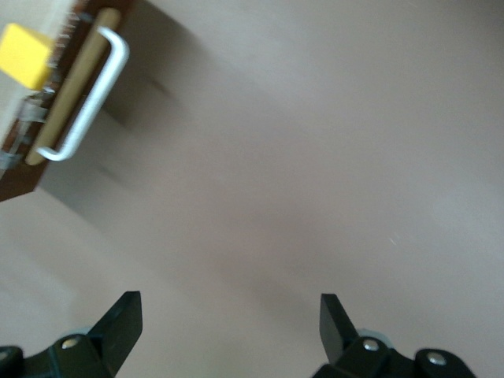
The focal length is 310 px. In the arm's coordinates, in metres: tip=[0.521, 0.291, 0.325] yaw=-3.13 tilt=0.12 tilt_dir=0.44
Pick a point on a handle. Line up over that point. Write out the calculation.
Handle: pixel (90, 98)
Going straight down, the gripper lands at: (268, 193)
Gap right in the picture ≈ -0.196 m
Gap up in the picture ≈ 0.134 m
Picture right, in the arm's axes = (cos(yaw), sin(yaw)) = (cos(-3.13), sin(-3.13)) = (-1.000, -0.012)
Picture up, in the arm's axes = (-sin(yaw), cos(yaw)) = (0.012, -1.000)
Move = gap right × picture right + gap up × picture up = -0.196 × (-1.000, -0.012) + 0.134 × (0.012, -1.000) = (0.198, -0.132) m
Goal = tip + move = (0.521, 0.291) + (0.198, -0.132) = (0.719, 0.159) m
Distance to move = √(0.198² + (-0.132)²) = 0.238 m
Lined up before the move (within 0.02 m)? 0.238 ≥ 0.02, so no
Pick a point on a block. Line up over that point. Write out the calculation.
Block: pixel (25, 55)
Going straight down, the gripper lands at: (268, 193)
Gap right in the picture ≈ -0.249 m
Gap up in the picture ≈ 0.177 m
Picture right, in the arm's axes = (cos(yaw), sin(yaw)) = (cos(-3.13), sin(-3.13)) = (-1.000, -0.012)
Picture up, in the arm's axes = (-sin(yaw), cos(yaw)) = (0.012, -1.000)
Move = gap right × picture right + gap up × picture up = -0.249 × (-1.000, -0.012) + 0.177 × (0.012, -1.000) = (0.251, -0.174) m
Goal = tip + move = (0.521, 0.291) + (0.251, -0.174) = (0.772, 0.117) m
Distance to move = √(0.251² + (-0.174)²) = 0.305 m
Lined up before the move (within 0.02 m)? 0.305 ≥ 0.02, so no
